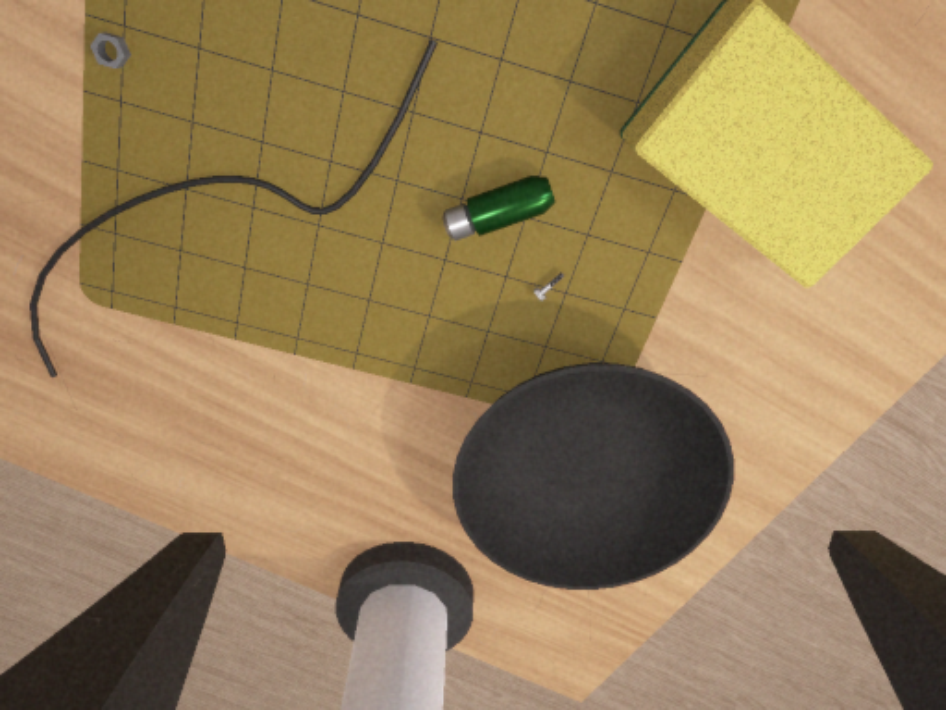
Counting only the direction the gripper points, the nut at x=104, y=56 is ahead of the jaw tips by 24 cm.
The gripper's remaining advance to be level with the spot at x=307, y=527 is 24 cm.
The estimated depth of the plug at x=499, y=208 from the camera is 32 cm.
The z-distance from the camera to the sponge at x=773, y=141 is 28 cm.
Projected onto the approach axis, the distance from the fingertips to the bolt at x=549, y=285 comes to 24 cm.
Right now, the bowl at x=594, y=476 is 30 cm from the gripper tips.
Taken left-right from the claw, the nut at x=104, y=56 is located 17 cm to the left.
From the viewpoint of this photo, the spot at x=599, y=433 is 40 cm away.
